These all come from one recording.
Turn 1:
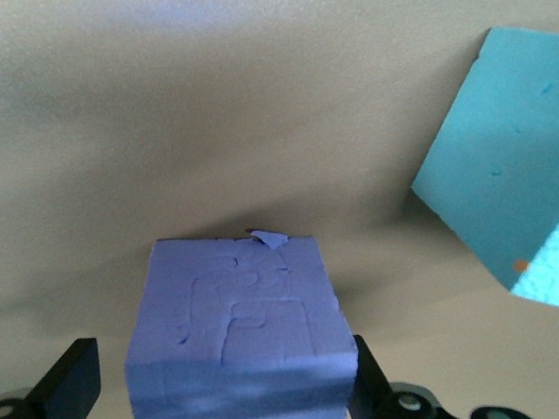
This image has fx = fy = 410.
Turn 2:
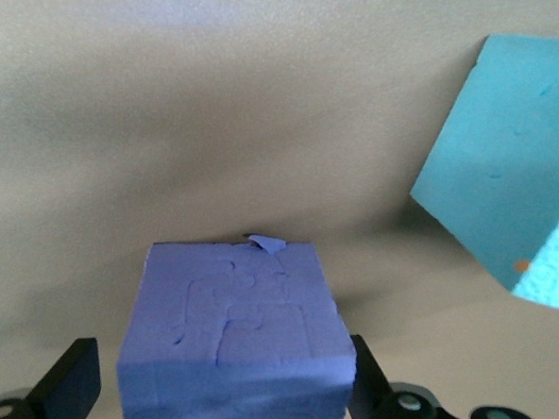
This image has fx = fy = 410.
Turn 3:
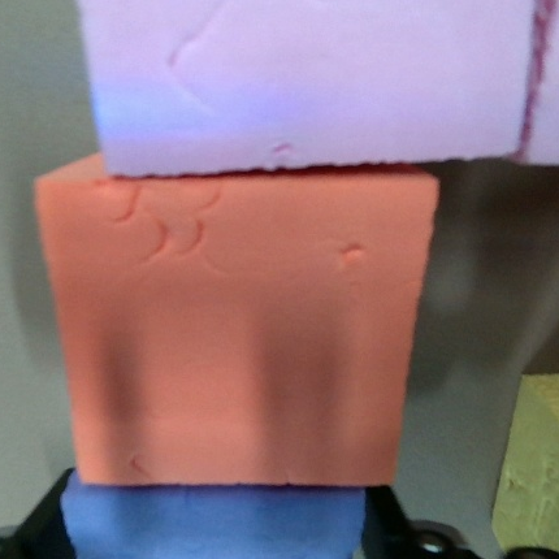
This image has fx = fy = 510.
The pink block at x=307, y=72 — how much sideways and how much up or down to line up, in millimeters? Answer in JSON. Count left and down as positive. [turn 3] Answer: {"left_mm": -17, "down_mm": -100}
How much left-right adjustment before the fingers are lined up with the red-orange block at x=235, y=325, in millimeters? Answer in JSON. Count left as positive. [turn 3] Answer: {"left_mm": -6}
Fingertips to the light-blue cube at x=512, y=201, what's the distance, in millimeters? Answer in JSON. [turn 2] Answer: {"result_mm": 115}
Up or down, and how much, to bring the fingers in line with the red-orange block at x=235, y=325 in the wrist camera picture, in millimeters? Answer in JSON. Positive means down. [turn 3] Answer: {"down_mm": -63}
